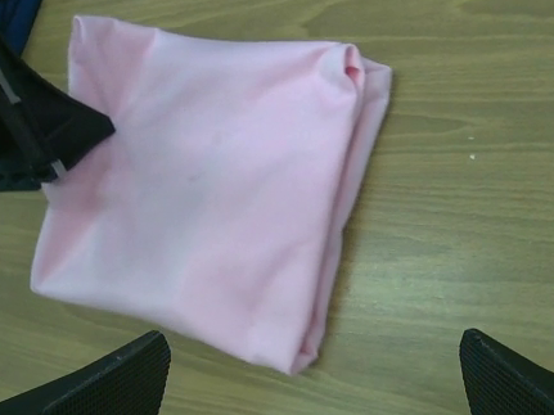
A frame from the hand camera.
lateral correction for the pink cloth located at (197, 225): left
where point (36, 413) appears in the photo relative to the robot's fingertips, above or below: below
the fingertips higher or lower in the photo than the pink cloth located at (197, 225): lower
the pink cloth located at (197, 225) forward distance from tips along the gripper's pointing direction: 15.4 centimetres
